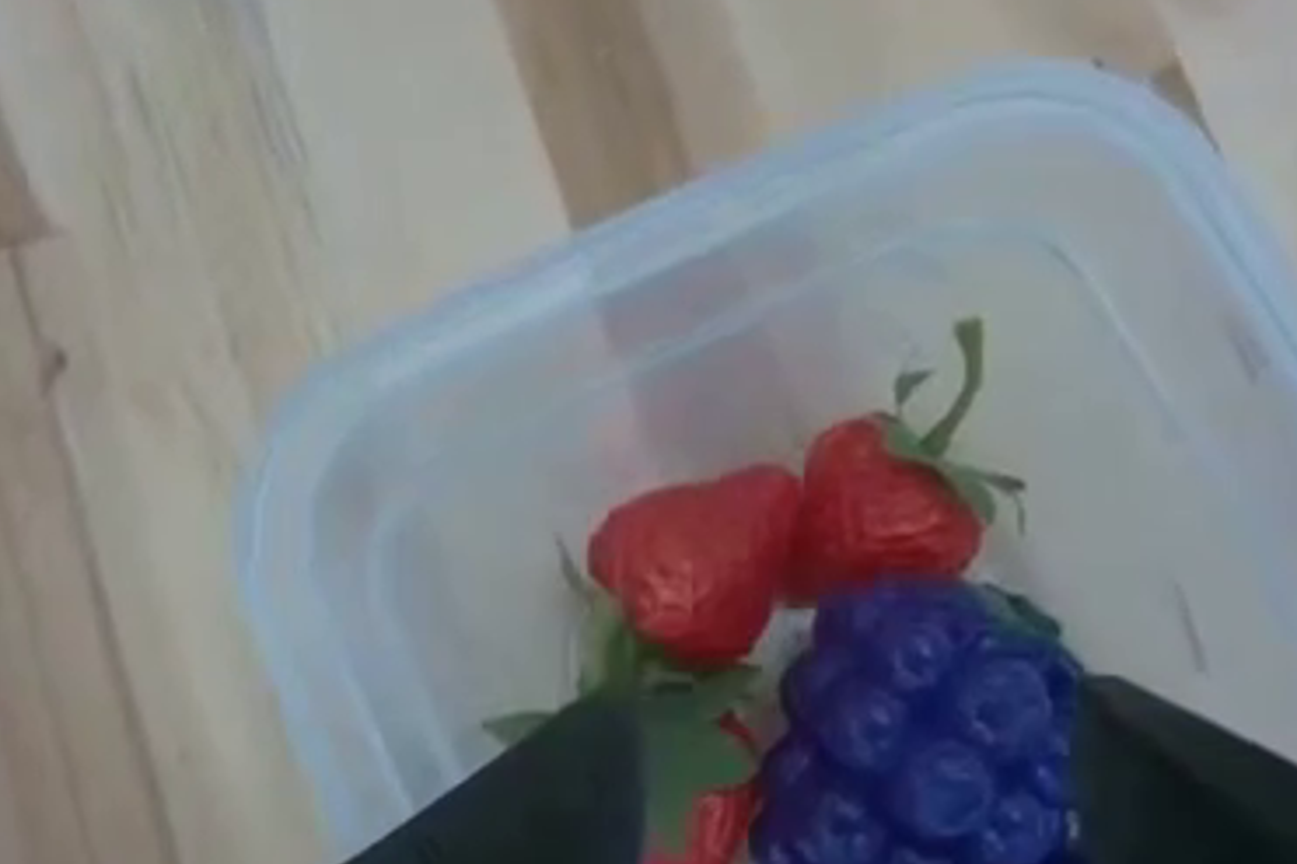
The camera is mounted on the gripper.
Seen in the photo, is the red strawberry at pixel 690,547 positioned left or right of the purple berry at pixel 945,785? left
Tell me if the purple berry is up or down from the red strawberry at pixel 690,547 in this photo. down
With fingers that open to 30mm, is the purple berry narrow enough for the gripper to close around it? yes
